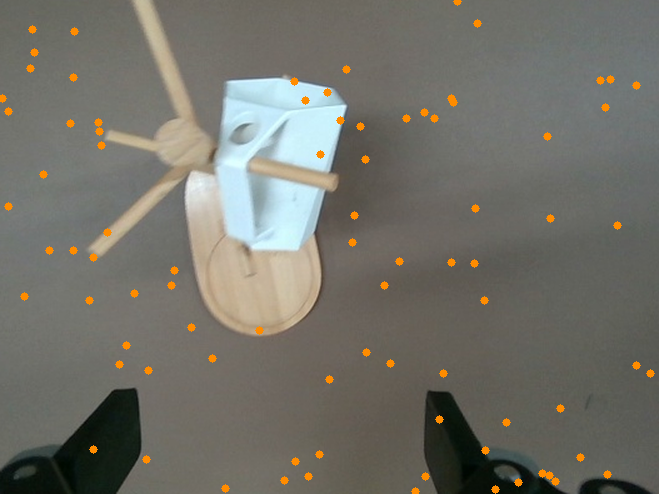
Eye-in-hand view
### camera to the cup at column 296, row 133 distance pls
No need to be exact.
Around 0.29 metres.

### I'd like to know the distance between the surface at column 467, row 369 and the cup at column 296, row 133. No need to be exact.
Around 0.40 metres.

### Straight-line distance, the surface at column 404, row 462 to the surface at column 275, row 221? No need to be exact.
Around 0.40 metres.

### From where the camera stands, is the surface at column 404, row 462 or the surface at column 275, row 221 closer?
The surface at column 275, row 221.

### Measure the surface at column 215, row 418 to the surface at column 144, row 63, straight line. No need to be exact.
Around 0.41 metres.

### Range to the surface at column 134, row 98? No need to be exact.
Around 0.52 metres.

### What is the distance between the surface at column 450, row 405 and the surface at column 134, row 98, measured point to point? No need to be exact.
Around 0.50 metres.

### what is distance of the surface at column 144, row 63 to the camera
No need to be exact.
Around 0.51 metres.

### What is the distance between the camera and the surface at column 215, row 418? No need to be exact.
Around 0.56 metres.

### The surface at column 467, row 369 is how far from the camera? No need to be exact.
Around 0.58 metres.

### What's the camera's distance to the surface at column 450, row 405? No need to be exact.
Around 0.14 metres.

